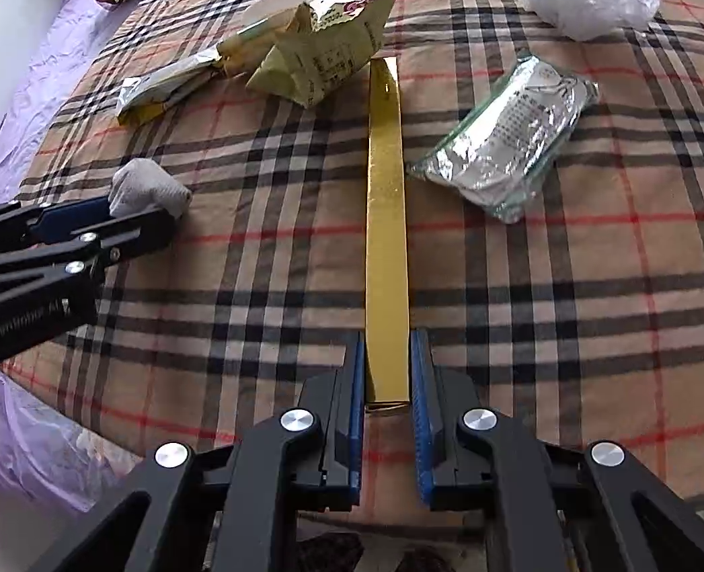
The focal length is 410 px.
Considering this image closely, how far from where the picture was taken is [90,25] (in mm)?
881

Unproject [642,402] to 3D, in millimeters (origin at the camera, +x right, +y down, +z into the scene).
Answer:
(98, 44, 114)

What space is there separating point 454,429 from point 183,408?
12.2 cm

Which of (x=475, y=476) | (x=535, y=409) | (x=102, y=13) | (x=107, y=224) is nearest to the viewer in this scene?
(x=475, y=476)

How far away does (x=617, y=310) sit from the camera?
0.416 feet

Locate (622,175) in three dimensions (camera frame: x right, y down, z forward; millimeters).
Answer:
(112, -43, 141)

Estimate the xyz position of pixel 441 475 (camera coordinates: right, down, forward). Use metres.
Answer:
(0.016, 0.036, 0.070)

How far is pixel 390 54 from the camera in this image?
7.74 inches

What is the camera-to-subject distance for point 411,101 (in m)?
0.181

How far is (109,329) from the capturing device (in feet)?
0.600

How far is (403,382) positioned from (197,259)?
0.115 m

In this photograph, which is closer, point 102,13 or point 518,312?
point 518,312

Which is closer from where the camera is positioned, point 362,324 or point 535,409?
point 535,409

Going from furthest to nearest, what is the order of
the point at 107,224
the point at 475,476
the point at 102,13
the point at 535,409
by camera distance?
the point at 102,13, the point at 107,224, the point at 535,409, the point at 475,476

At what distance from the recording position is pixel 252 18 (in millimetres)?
201

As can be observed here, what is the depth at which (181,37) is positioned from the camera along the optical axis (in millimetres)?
268

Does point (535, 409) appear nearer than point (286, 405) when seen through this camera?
Yes

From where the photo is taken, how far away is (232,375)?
158 mm

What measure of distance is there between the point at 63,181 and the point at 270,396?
228 millimetres

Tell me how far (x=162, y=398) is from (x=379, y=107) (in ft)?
0.514

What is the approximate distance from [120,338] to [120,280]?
3.1cm

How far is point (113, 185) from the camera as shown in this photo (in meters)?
0.174

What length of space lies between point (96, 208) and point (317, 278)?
0.124 metres
